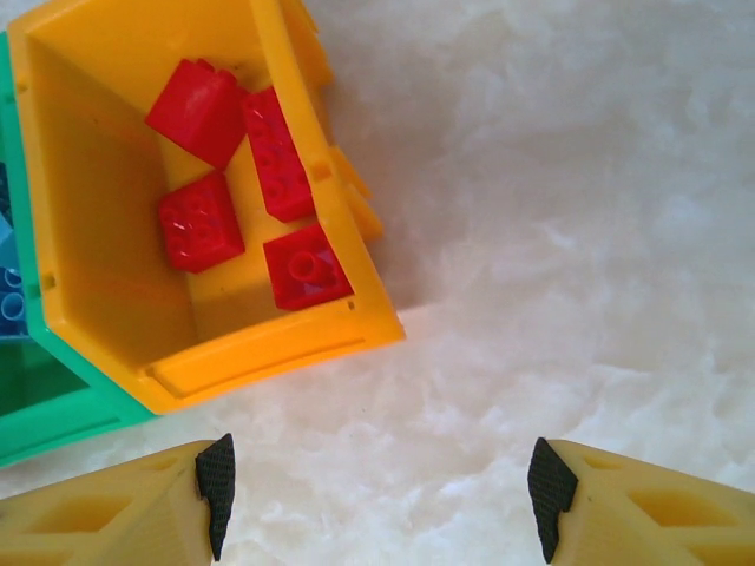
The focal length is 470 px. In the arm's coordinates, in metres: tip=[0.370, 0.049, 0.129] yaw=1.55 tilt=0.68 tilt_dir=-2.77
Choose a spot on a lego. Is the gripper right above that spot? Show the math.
Lego: pixel (195, 112)
Where the gripper would land: (458, 411)
Offset right in the image ≈ -0.117 m
Offset up in the image ≈ 0.141 m
Image right, in the arm's axes = (cos(yaw), sin(yaw)) = (cos(1.55), sin(1.55)) = (0.021, 1.000)
Image up, in the arm's axes = (-sin(yaw), cos(yaw)) = (-1.000, 0.021)
Move = offset right · image right + offset up · image up = -0.117 · (0.021, 1.000) + 0.141 · (-1.000, 0.021) = (-0.143, -0.114) m
Goal = tip + move = (0.370, 0.049) + (-0.143, -0.114) = (0.227, -0.065) m
Distance to move = √((-0.143)² + (-0.114)²) = 0.183 m
Lined up (within 0.02 m)? 0.183 ≥ 0.02, so no
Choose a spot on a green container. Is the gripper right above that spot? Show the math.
Green container: pixel (59, 401)
Where the gripper would land: (458, 411)
Offset right in the image ≈ -0.173 m
Offset up in the image ≈ 0.003 m
Image right, in the arm's axes = (cos(yaw), sin(yaw)) = (cos(1.55), sin(1.55)) = (0.021, 1.000)
Image up, in the arm's axes = (-sin(yaw), cos(yaw)) = (-1.000, 0.021)
Move = offset right · image right + offset up · image up = -0.173 · (0.021, 1.000) + 0.003 · (-1.000, 0.021) = (-0.007, -0.173) m
Goal = tip + move = (0.370, 0.049) + (-0.007, -0.173) = (0.363, -0.124) m
Distance to move = √((-0.007)² + (-0.173)²) = 0.173 m
Lined up (within 0.02 m)? 0.173 ≥ 0.02, so no
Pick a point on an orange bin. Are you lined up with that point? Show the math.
Orange bin: pixel (179, 339)
Where the gripper would land: (458, 411)
Offset right in the image ≈ -0.133 m
Offset up in the image ≈ 0.033 m
Image right, in the arm's axes = (cos(yaw), sin(yaw)) = (cos(1.55), sin(1.55)) = (0.021, 1.000)
Image up, in the arm's axes = (-sin(yaw), cos(yaw)) = (-1.000, 0.021)
Move = offset right · image right + offset up · image up = -0.133 · (0.021, 1.000) + 0.033 · (-1.000, 0.021) = (-0.036, -0.132) m
Goal = tip + move = (0.370, 0.049) + (-0.036, -0.132) = (0.334, -0.083) m
Distance to move = √((-0.036)² + (-0.132)²) = 0.137 m
Lined up (within 0.02 m)? 0.137 ≥ 0.02, so no
